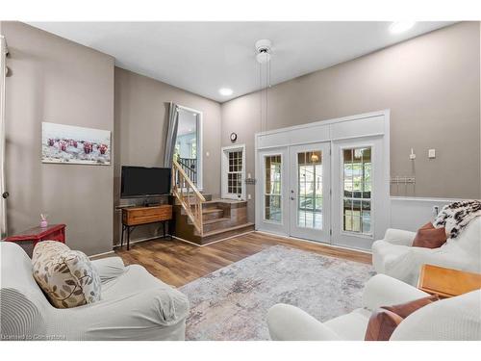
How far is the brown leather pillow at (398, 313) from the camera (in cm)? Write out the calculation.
Edge pixels: (364, 340), (438, 297)
Physical size ≈ 32.9 cm
Apparent size = √((438 - 364)² + (340 - 297)²) = 86 px
Focal length ≈ 220 px
Distance from the camera = focal length · physical size / apparent size = 220 · 32.9 / 86 = 84.2 cm
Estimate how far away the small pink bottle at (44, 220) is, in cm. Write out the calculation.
Edge pixels: (43, 213), (43, 228)
Physical size ≈ 18.3 cm
Apparent size = 228 - 213 = 15 px
Distance from the camera = focal length · physical size / apparent size = 220 · 18.3 / 15 = 268.4 cm
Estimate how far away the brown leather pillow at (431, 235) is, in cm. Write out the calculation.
Edge pixels: (413, 238), (447, 238)
Physical size ≈ 34.2 cm
Apparent size = 447 - 413 = 34 px
Distance from the camera = focal length · physical size / apparent size = 220 · 34.2 / 34 = 221.3 cm
